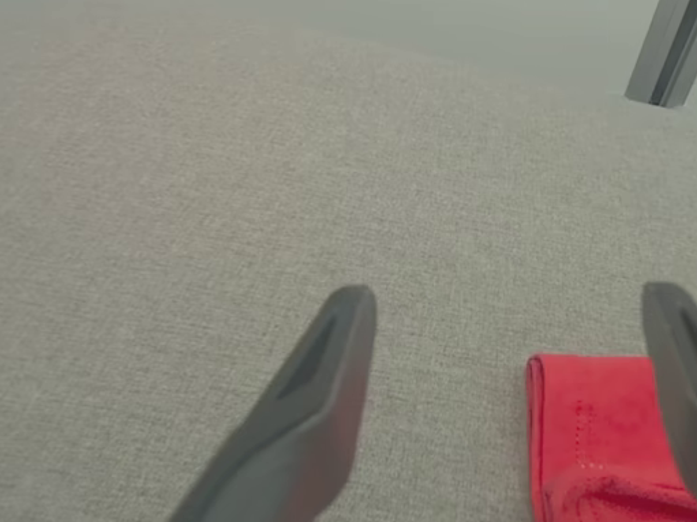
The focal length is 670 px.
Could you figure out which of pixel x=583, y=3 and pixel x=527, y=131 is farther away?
pixel x=583, y=3
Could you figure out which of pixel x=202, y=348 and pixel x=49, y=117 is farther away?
pixel x=49, y=117
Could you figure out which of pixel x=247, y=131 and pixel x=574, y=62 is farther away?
pixel x=574, y=62
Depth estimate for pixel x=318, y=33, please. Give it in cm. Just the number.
47.3
